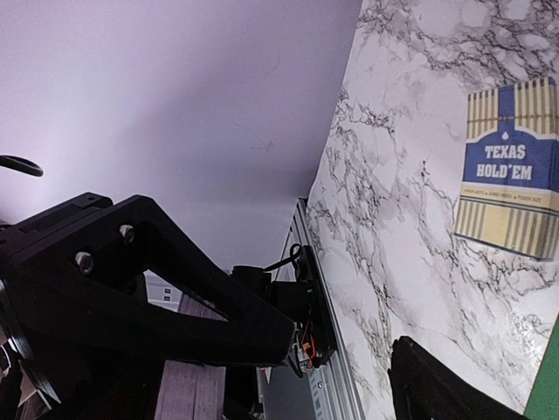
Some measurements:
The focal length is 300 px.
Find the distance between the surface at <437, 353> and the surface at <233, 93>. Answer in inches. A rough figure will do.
Straight line: 18 in.
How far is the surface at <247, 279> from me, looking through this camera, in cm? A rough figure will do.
40 cm from the camera.
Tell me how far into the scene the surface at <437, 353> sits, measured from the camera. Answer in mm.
Around 178 mm.
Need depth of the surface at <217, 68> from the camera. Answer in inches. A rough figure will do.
About 17 in.
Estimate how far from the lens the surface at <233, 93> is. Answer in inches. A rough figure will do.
18 in or so.
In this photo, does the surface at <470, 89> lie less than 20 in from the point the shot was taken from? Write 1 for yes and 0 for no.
1
